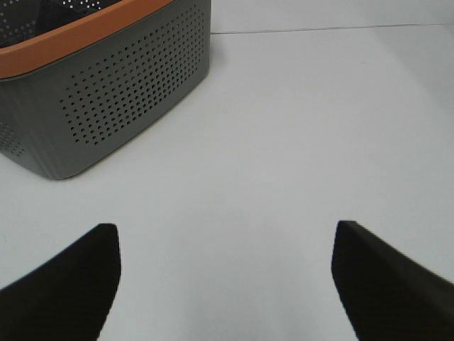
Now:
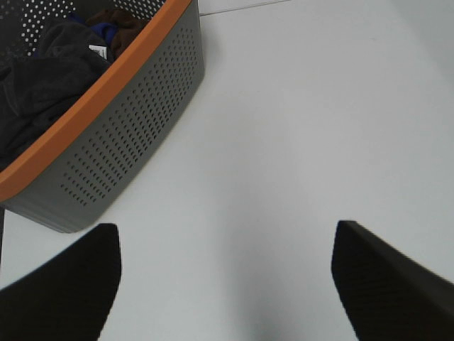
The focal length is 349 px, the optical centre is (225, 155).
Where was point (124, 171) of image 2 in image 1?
[121, 125]
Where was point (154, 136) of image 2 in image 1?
[155, 102]
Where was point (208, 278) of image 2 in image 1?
[190, 232]
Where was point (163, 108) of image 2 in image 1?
[168, 76]
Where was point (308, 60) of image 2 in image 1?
[304, 71]
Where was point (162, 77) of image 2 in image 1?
[171, 41]
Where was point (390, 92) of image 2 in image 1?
[379, 100]
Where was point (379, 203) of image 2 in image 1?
[369, 183]
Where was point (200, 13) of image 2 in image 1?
[210, 32]
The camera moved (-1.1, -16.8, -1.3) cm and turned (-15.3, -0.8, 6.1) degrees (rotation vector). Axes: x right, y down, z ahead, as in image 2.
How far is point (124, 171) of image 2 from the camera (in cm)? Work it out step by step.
In image 1: (121, 125)
Lens distortion: small
Without the rotation = (121, 125) rotated by (15.3, 0.8, -6.1) degrees = (113, 39)
Disparity in y = 39 - 171 = -132 px
Pixels from centre = 39 - 155 = -116 px
Depth = (focal length * move down - pixels from centre * move ahead) / disparity = (349 * (-16.8) - (-116) * (-1.3)) / (-132) = (-5863.2 - 150.8) / (-132) = -6014 / (-132) = 45.6 cm
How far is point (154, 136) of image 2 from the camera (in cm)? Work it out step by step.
In image 1: (155, 102)
Lens distortion: small
Without the rotation = (155, 102) rotated by (15.3, 0.8, -6.1) degrees = (144, 9)
Disparity in y = 9 - 136 = -127 px
Pixels from centre = 9 - 155 = -146 px
Depth = (focal length * move down - pixels from centre * move ahead) / disparity = (349 * (-16.8) - (-146) * (-1.3)) / (-127) = (-5863.2 - 189.8) / (-127) = -6053 / (-127) = 47.7 cm
